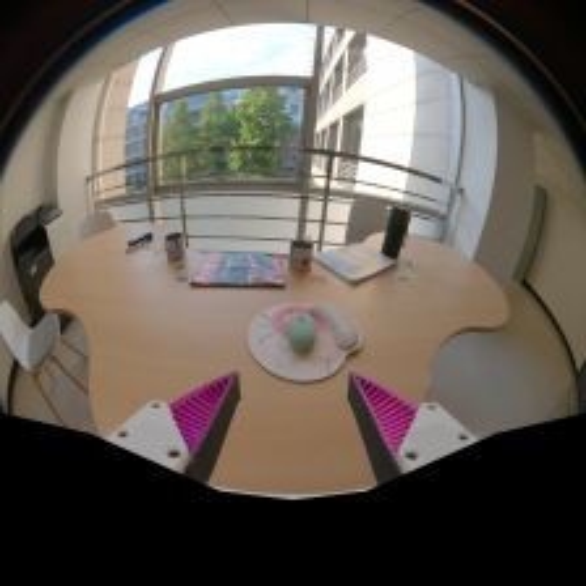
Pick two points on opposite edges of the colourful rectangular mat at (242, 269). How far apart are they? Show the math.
True size ≈ 27.6 cm
Opposite edges: (200, 269), (286, 269)
Apparent size = 286 − 200 = 86 px
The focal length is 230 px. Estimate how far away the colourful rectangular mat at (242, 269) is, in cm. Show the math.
Depth = focal length × true size ÷ apparent size = 230 × 27.6 ÷ 86 = 73.8 cm
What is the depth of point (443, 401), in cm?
35.6
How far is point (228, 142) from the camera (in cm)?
161.4
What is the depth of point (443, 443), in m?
0.061
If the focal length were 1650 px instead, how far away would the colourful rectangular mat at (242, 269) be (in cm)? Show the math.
Depth = focal length × true size ÷ apparent size = 1650 × 27.6 ÷ 86 = 529.5 cm
